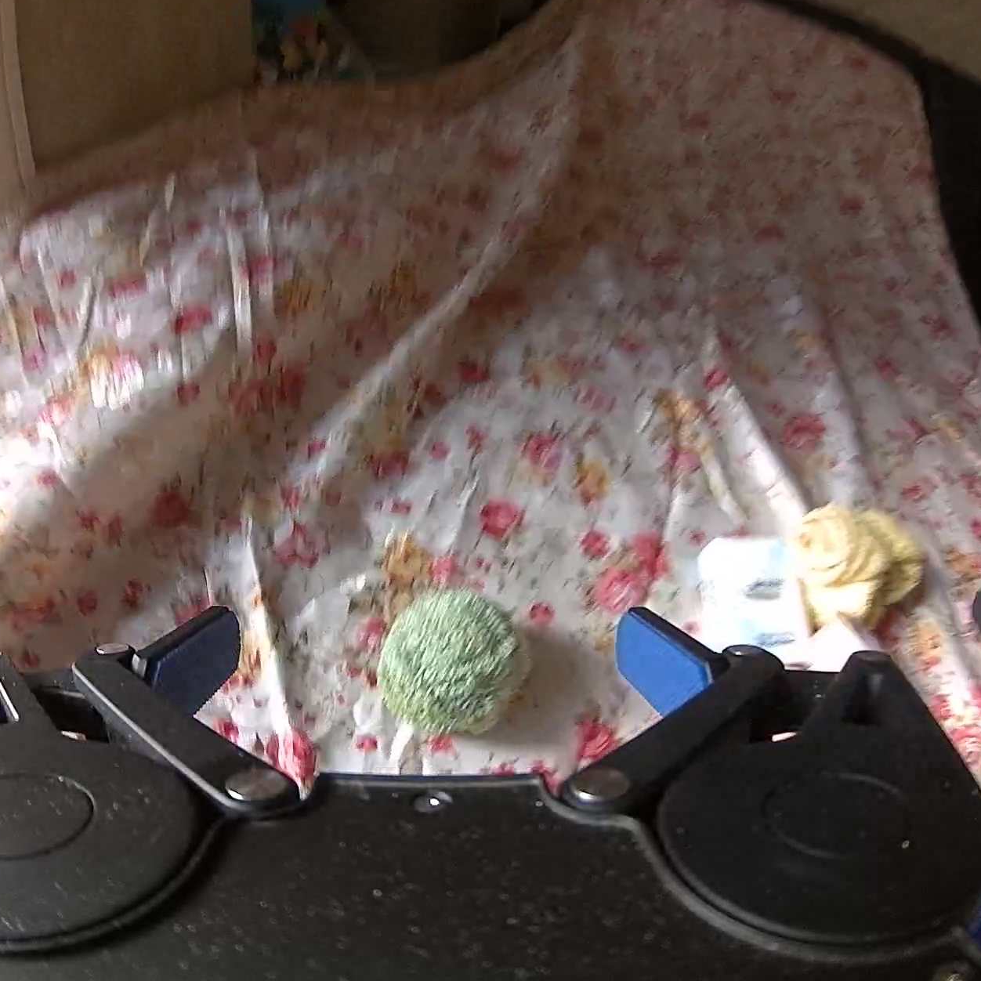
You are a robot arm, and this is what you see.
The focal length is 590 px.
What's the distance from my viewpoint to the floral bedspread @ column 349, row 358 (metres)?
Somewhere near 0.371 metres.
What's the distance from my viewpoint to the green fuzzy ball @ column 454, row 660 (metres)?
Somewhere near 0.223 metres.
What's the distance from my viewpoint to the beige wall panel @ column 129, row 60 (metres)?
Somewhere near 0.405 metres.
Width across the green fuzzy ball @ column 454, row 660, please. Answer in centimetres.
Just about 5.9 centimetres.
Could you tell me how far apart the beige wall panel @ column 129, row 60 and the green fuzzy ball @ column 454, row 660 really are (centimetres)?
Looks like 59.5 centimetres.
